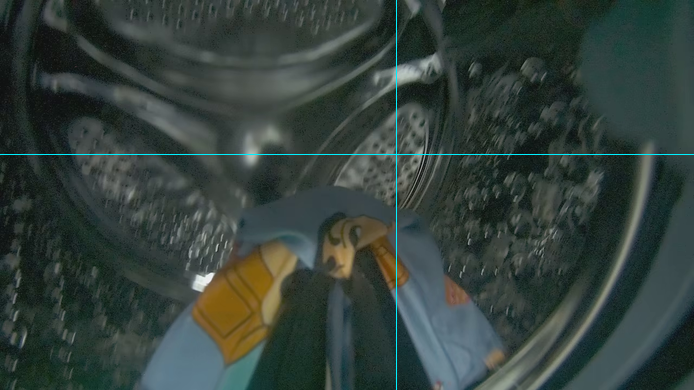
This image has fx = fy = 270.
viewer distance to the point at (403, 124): 35 centimetres
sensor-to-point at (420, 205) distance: 38 centimetres
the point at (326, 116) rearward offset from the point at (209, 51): 6 centimetres
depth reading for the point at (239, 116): 30 centimetres
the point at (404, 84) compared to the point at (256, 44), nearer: the point at (256, 44)
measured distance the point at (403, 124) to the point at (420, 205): 12 centimetres
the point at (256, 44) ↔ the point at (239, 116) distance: 8 centimetres
